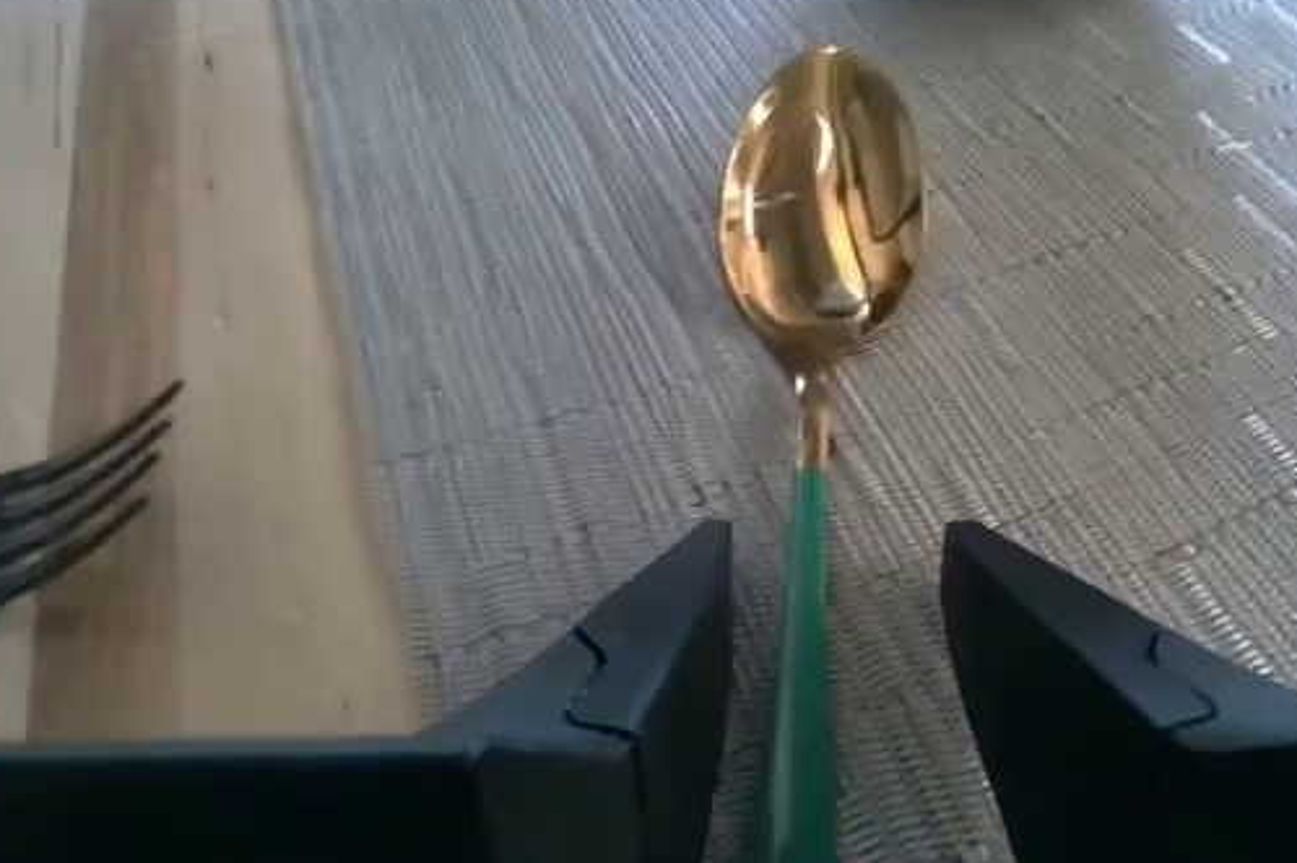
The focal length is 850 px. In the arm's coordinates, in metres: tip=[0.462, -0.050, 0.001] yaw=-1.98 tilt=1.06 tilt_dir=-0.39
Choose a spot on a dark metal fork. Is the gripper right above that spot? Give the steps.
Dark metal fork: pixel (16, 523)
Spot straight below the gripper: (847, 581)
Error right in the picture ≈ -0.114 m
Error up in the picture ≈ 0.005 m
Picture right, in the arm's axes = (cos(yaw), sin(yaw)) = (cos(-1.98), sin(-1.98)) = (-0.398, -0.917)
Picture up, in the arm's axes = (-sin(yaw), cos(yaw)) = (0.917, -0.398)
Move = error right × picture right + error up × picture up = -0.114 × (-0.398, -0.917) + 0.005 × (0.917, -0.398) = (0.050, 0.103) m
Goal = tip + move = (0.462, -0.050) + (0.050, 0.103) = (0.512, 0.053) m
Distance to move = √(0.050² + 0.103²) = 0.114 m
Lined up (within 0.02 m)? 0.114 ≥ 0.02, so no
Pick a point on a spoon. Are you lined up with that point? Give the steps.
Spoon: pixel (825, 196)
Spot straight below the gripper: (847, 581)
Error right in the picture ≈ -0.002 m
Error up in the picture ≈ 0.052 m
Picture right, in the arm's axes = (cos(yaw), sin(yaw)) = (cos(-1.98), sin(-1.98)) = (-0.398, -0.917)
Picture up, in the arm's axes = (-sin(yaw), cos(yaw)) = (0.917, -0.398)
Move = error right × picture right + error up × picture up = -0.002 × (-0.398, -0.917) + 0.052 × (0.917, -0.398) = (0.048, -0.019) m
Goal = tip + move = (0.462, -0.050) + (0.048, -0.019) = (0.510, -0.069) m
Distance to move = √(0.048² + (-0.019)²) = 0.052 m
Lined up (within 0.02 m)? 0.052 ≥ 0.02, so no
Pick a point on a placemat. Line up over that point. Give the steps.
Placemat: pixel (1225, 370)
Spot straight below the gripper: (847, 581)
Error right in the picture ≈ 0.065 m
Error up in the picture ≈ 0.039 m
Picture right, in the arm's axes = (cos(yaw), sin(yaw)) = (cos(-1.98), sin(-1.98)) = (-0.398, -0.917)
Picture up, in the arm's axes = (-sin(yaw), cos(yaw)) = (0.917, -0.398)
Move = error right × picture right + error up × picture up = 0.065 × (-0.398, -0.917) + 0.039 × (0.917, -0.398) = (0.010, -0.075) m
Goal = tip + move = (0.462, -0.050) + (0.010, -0.075) = (0.472, -0.125) m
Distance to move = √(0.010² + (-0.075)²) = 0.076 m
Lined up to begin with (within 0.02 m)? 0.076 ≥ 0.02, so no
